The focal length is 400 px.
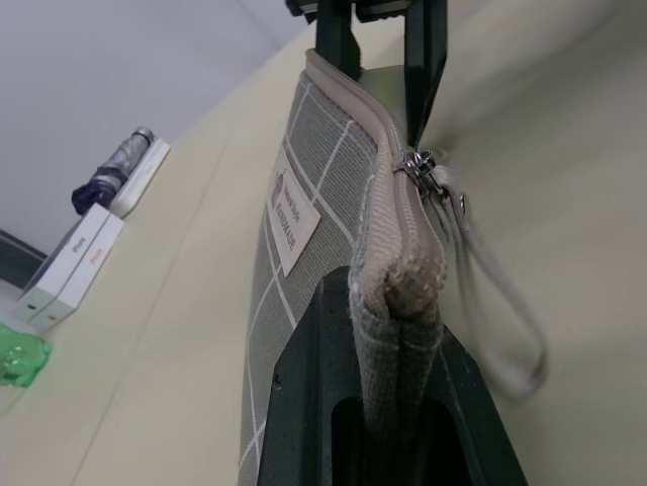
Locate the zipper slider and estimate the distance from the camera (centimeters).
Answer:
[418,164], 8.8 centimeters

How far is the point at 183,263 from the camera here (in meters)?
0.349

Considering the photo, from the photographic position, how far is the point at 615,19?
175mm

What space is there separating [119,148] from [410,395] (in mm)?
758

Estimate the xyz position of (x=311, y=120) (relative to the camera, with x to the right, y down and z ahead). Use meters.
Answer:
(-0.004, -0.046, 0.148)

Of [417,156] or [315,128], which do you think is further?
[315,128]

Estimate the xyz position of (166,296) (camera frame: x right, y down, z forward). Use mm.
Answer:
(-131, 41, 331)

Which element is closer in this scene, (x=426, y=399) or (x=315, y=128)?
(x=426, y=399)

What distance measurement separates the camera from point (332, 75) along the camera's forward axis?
0.138 m

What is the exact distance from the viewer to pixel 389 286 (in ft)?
0.192

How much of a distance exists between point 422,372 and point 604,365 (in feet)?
0.232

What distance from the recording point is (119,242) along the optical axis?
55.6cm

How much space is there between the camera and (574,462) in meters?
0.093

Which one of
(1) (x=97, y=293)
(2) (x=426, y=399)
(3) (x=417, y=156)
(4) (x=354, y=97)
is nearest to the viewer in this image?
(2) (x=426, y=399)

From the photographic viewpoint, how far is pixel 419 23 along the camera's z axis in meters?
0.152

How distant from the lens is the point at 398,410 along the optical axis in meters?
0.061

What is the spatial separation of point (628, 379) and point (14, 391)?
57.5 centimetres

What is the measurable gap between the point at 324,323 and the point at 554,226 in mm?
104
